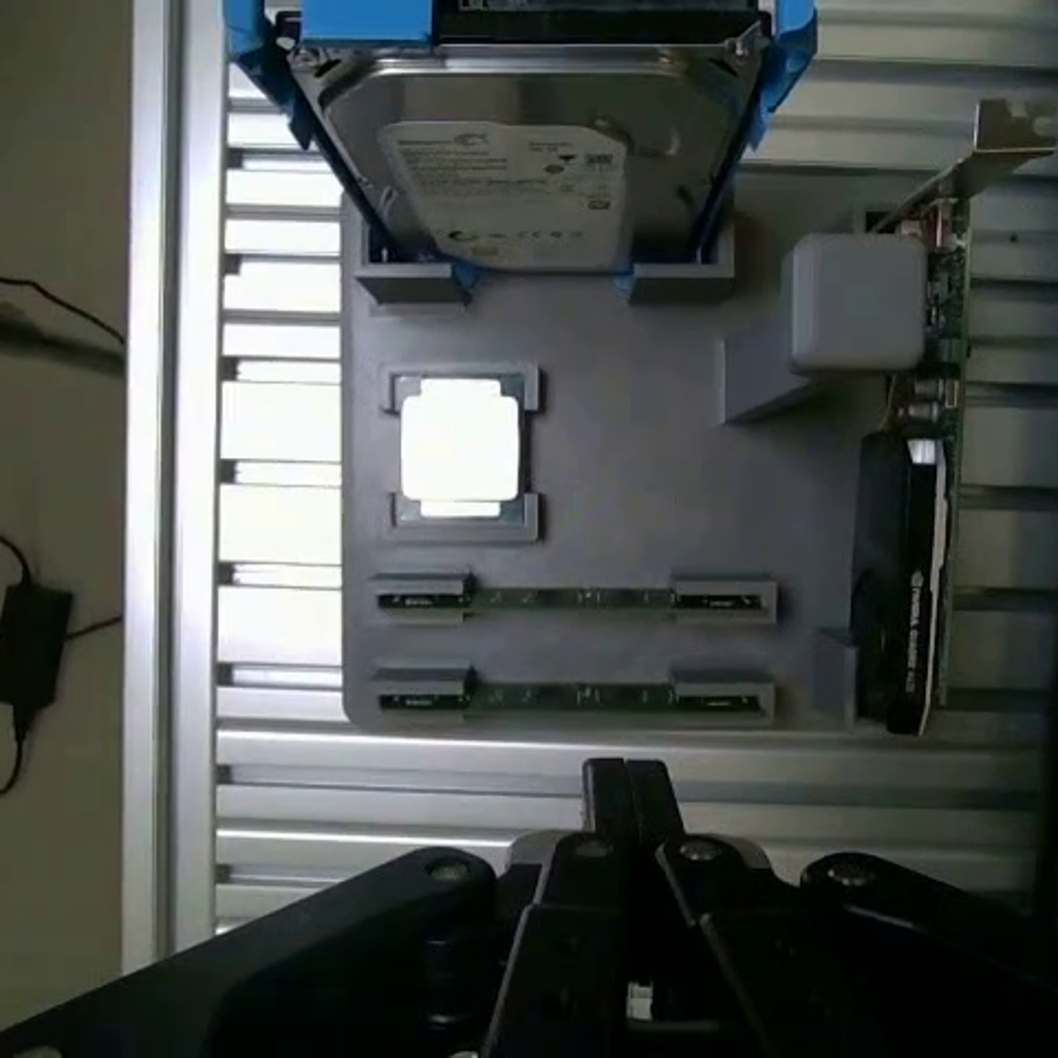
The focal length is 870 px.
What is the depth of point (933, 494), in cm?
25.0
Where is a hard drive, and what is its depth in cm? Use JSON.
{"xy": [527, 155], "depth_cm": 21.7}
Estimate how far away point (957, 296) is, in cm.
24.5
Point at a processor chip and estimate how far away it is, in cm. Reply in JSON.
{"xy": [461, 448], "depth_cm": 31.2}
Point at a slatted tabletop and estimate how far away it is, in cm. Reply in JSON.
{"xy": [285, 772], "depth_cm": 34.3}
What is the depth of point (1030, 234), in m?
0.325
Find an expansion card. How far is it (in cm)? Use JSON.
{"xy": [902, 554], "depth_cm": 25.5}
